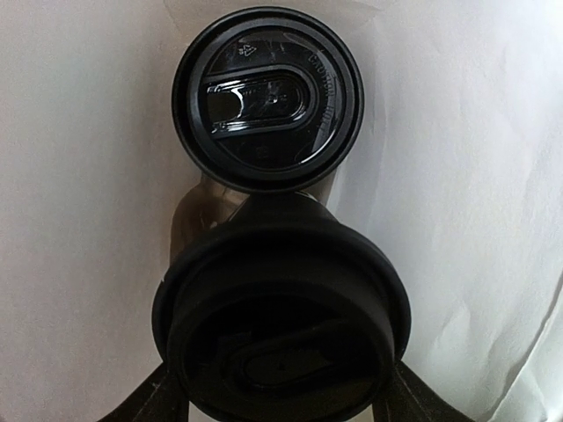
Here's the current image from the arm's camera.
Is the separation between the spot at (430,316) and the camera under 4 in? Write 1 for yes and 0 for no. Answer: 0
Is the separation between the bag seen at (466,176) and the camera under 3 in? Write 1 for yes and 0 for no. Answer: 0
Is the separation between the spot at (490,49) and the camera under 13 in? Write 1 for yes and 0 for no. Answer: 1
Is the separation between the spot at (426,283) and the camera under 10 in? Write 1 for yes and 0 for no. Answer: 1
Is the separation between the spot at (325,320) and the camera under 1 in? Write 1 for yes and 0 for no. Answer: 0
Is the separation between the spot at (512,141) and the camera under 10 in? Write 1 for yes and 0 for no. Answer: 1
